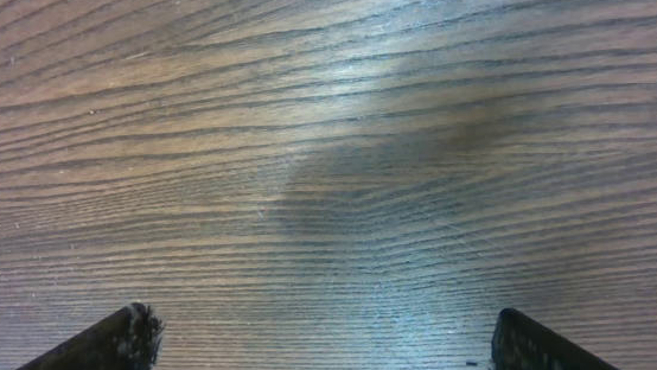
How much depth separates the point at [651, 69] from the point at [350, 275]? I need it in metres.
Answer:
approx. 0.045 m
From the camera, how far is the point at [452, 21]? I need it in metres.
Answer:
approx. 0.138 m
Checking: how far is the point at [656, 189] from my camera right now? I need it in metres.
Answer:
approx. 0.137 m
